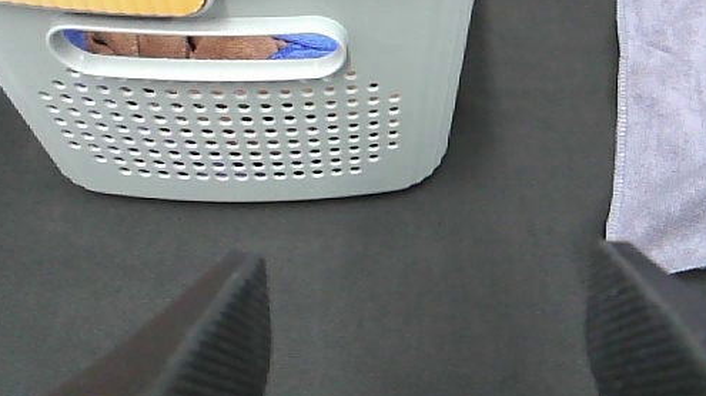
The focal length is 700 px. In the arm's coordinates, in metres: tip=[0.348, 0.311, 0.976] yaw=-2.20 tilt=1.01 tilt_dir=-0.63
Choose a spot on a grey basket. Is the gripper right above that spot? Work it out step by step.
Grey basket: at (254, 113)
Spot straight below the gripper: below the image
Offset right in the image ≈ -0.075 m
Offset up in the image ≈ 0.153 m
Image right, in the arm's axes = (cos(yaw), sin(yaw)) = (cos(-2.20), sin(-2.20)) = (-0.589, -0.808)
Image up, in the arm's axes = (-sin(yaw), cos(yaw)) = (0.808, -0.589)
Move = offset right × image right + offset up × image up = -0.075 × (-0.589, -0.808) + 0.153 × (0.808, -0.589) = (0.168, -0.030) m
Target = tip + move = (0.348, 0.311) + (0.168, -0.030) = (0.516, 0.281) m
Distance to move = √(0.168² + (-0.030)²) = 0.171 m
Lined up (within 0.02 m)? 0.171 ≥ 0.02, so no
